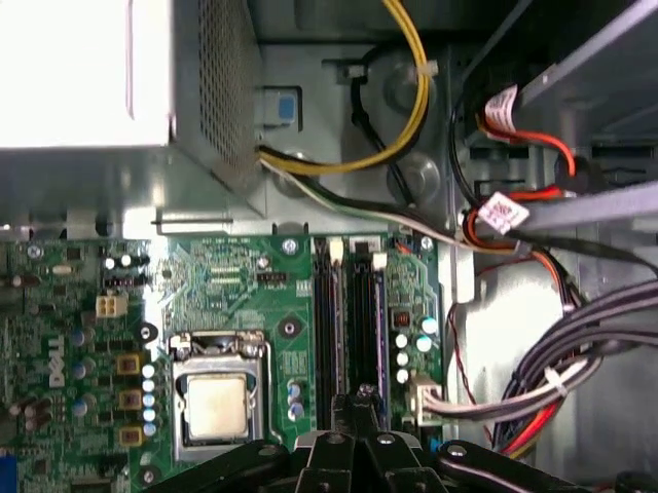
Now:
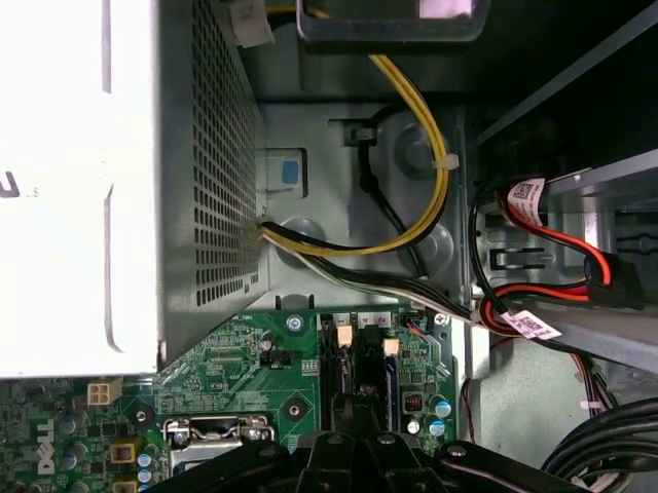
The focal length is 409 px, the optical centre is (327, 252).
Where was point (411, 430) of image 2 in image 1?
[399, 344]
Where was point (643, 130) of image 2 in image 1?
[597, 15]
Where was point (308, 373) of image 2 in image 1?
[303, 293]
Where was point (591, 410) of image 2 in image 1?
[564, 312]
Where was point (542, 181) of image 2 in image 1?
[515, 89]
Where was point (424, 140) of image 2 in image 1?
[411, 79]
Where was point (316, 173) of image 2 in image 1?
[310, 109]
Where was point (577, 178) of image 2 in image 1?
[545, 80]
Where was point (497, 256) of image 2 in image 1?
[480, 185]
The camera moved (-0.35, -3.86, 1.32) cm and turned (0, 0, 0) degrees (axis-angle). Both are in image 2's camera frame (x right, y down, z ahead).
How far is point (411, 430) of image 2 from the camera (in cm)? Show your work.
Match in image 1: (399, 344)
Lens distortion: small
Corrected for the turn = (399, 344) rotated by (0, 0, 0) degrees = (399, 344)
Shift in y = 344 - 430 = -86 px
Pixels from centre = 344 - 252 = 92 px
Depth = (focal length * move down - pixels from centre * move ahead) / shift = (409 * (-3.86) - 92 * 1.32) / (-86) = (-1578.74 - 121.44) / (-86) = -1700.18 / (-86) = 19.8 cm
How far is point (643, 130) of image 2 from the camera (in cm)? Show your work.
Match in image 1: (597, 15)
Lens distortion: small
Corrected for the turn = (597, 15) rotated by (0, 0, 0) degrees = (597, 15)
Shift in y = 15 - 130 = -115 px
Pixels from centre = 15 - 252 = -237 px
Depth = (focal length * move down - pixels from centre * move ahead) / shift = (409 * (-3.86) - (-237) * 1.32) / (-115) = (-1578.74 - (-312.84)) / (-115) = -1265.9 / (-115) = 11.0 cm
